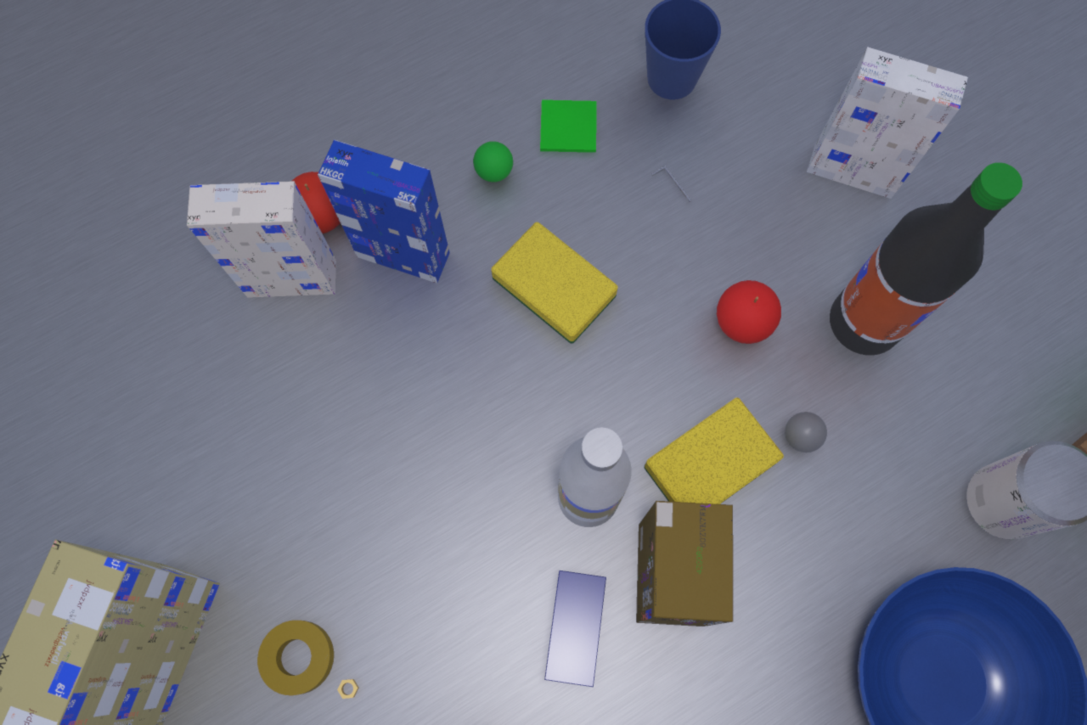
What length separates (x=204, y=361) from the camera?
958mm

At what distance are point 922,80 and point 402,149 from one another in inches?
20.85

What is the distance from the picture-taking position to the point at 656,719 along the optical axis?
85.7cm

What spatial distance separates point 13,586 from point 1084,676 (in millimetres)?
973

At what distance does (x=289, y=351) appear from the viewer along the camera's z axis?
3.154ft

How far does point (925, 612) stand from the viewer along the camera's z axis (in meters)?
0.871

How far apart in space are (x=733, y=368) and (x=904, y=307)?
185 millimetres

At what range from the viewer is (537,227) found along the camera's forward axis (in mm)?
973

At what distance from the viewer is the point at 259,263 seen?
0.896 metres

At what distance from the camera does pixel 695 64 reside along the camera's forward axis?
0.970m

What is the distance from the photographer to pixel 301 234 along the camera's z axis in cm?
84.2

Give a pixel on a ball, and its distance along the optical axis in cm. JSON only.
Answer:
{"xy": [492, 161], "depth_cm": 98.0}

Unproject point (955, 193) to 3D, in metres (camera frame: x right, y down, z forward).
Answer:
(0.445, -0.183, 1.013)

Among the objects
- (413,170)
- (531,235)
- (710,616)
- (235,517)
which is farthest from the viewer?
(531,235)

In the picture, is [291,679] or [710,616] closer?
[710,616]

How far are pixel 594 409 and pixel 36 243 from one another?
618 mm

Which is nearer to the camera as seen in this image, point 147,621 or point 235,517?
point 147,621

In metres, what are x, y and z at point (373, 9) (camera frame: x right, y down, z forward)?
(-0.197, -0.407, 1.083)
